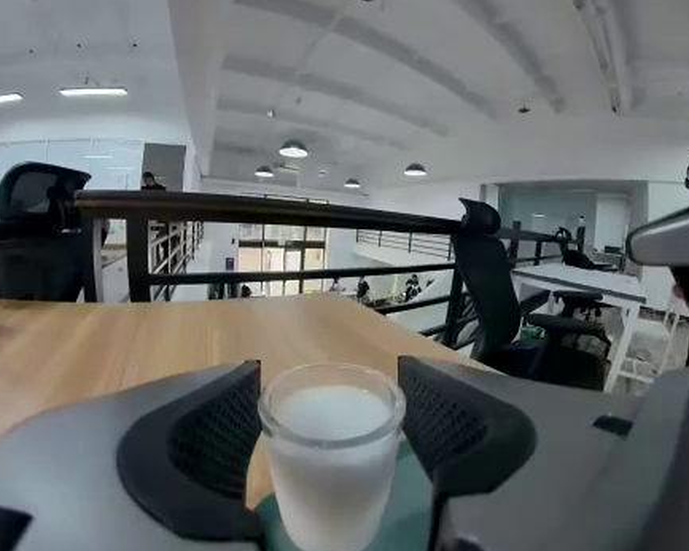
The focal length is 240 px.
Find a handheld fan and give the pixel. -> not in this picture
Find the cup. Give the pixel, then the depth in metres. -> (331, 461), 0.06 m
